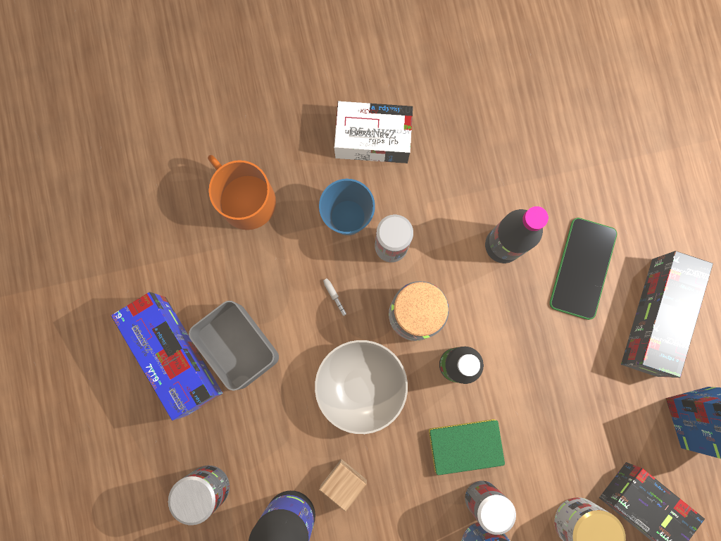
[request] How far does the box at [373, 132] lie from the point of view of this shot? I need it in inches. No need to be exact.
[reply] 46
[request] Quick one: depth of the bottle at [461, 365]? I need it in inches. No need to be exact.
[reply] 41
[request] What is the depth value of pixel [212, 467]? I need it in inches. No need to be exact.
[reply] 45
[request] Give me the direct distance from the bottle at [461, 365] to the cube at [343, 485]. I need it in inches. No need to be exact.
[reply] 10
[request] Compute the depth of pixel [279, 460] in camera coordinates. I need it in inches. No need to be exact.
[reply] 46
[request] What's the distance from my viewpoint to the cube at [343, 485]? I need it in inches. No need to be exact.
[reply] 44
[request] Which one is closer up, the cup at [346, 206] or pixel [598, 530]?
[reply] pixel [598, 530]
[request] How far off is pixel [574, 158] from whoever took this picture? I need it in inches. No need to be exact.
[reply] 48
